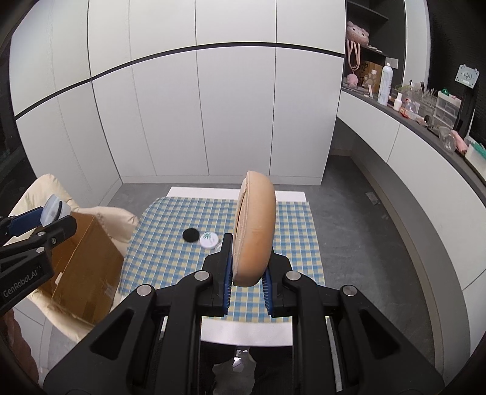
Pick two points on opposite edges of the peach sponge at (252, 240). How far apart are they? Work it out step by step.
Real size ~ 5.5 cm
Edge pixels: (247, 287), (260, 173)
Size in the image = sqrt((260 - 247)**2 + (287 - 173)**2) = 115 px
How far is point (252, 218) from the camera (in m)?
0.079
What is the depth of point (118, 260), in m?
0.470
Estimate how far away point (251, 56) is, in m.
0.891
